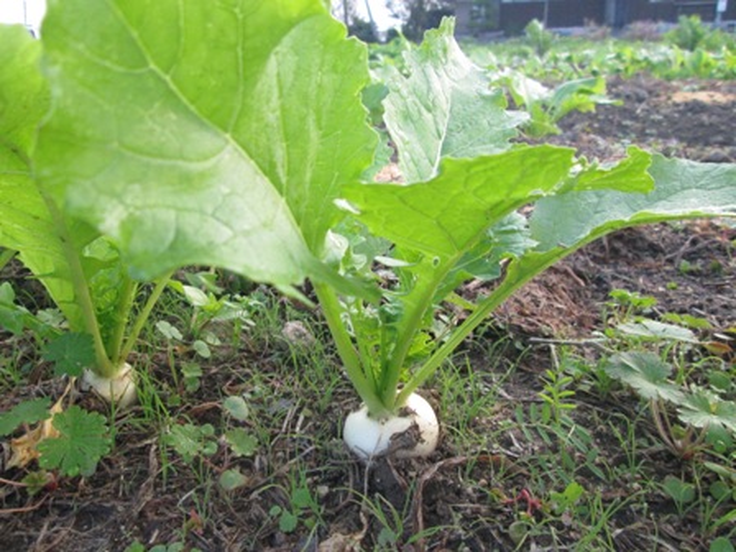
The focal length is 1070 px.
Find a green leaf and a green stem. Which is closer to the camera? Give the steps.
Green leaf: pixel (460, 199), depth ≈ 63.9 cm
Green stem: pixel (81, 291), depth ≈ 77.4 cm
Depths: 63.9 < 77.4
Closer to the camera: green leaf
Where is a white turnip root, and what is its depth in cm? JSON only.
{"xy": [395, 431], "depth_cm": 76.9}
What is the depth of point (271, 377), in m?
0.893
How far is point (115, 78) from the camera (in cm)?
57.1
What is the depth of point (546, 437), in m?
0.809
